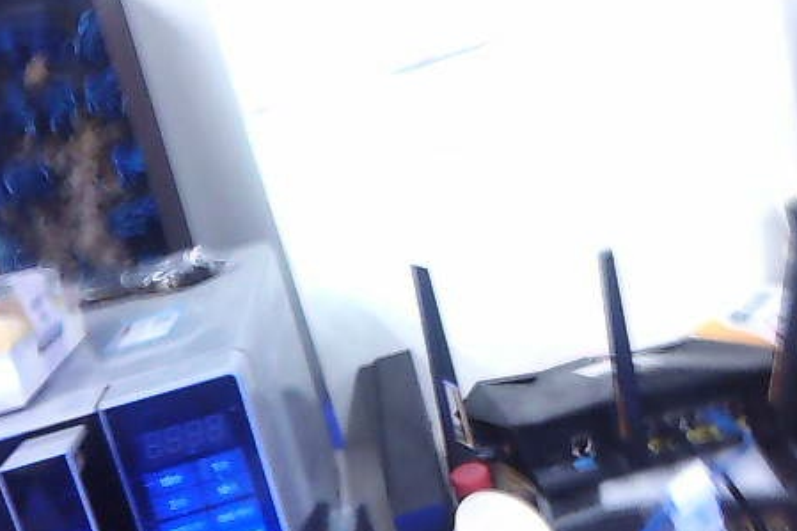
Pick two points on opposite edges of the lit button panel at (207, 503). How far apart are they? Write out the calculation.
Physical span ≈ 7.5 cm
Edge pixels: (137, 526), (269, 484)
Apparent span = √((269 − 137)² + (526 − 484)²) = 139 px
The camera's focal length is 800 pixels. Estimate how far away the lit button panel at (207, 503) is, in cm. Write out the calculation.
Distance = focal length × physical span ÷ apparent span = 800 × 7.5 ÷ 139 = 43.2 cm
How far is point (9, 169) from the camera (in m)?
0.900
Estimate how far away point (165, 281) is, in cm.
64.6
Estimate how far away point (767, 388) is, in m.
0.665
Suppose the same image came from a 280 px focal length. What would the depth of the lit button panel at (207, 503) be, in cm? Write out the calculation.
Distance = focal length × physical span ÷ apparent span = 280 × 7.5 ÷ 139 = 15.1 cm
